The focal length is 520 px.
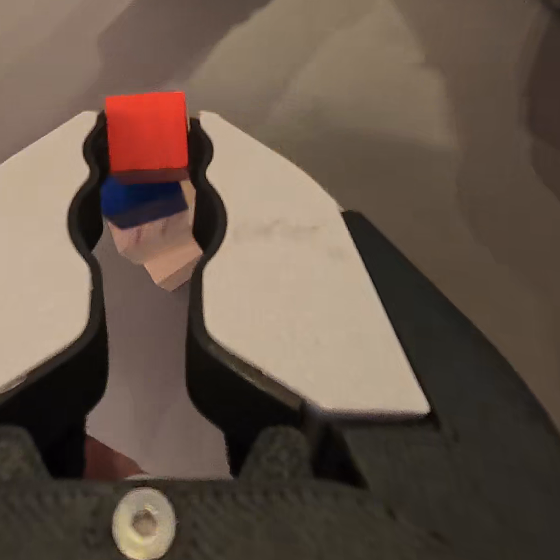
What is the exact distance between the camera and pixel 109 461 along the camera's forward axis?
0.251m

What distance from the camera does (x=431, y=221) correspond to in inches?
10.89

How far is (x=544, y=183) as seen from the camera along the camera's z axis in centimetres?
28.3

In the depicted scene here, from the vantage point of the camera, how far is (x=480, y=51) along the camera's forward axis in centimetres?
28.8

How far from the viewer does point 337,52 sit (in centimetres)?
28.1

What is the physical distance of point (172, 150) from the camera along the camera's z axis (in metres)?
0.122

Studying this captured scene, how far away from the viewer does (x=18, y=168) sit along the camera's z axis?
92mm
